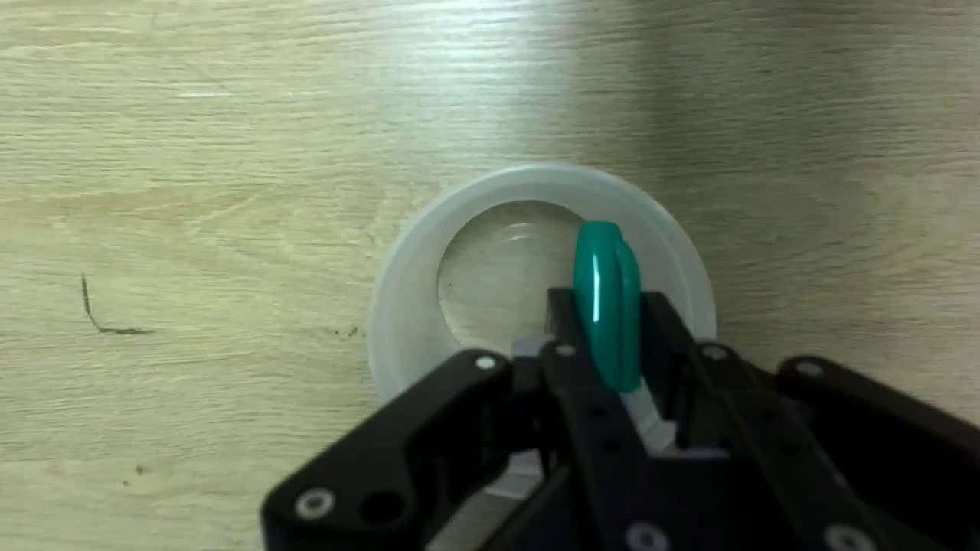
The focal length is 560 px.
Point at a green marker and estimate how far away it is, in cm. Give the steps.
Pixel: (600, 267)
Opposite edges: (577, 306), (639, 306)
Size in the image = 639 - 577 = 62 px
Actual size ≈ 1.8 cm
Distance = focal length × actual size / size in the image = 560 × 1.8 / 62 = 16.3 cm
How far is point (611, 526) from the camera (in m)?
0.070
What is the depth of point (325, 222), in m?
0.269
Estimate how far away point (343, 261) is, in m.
0.272
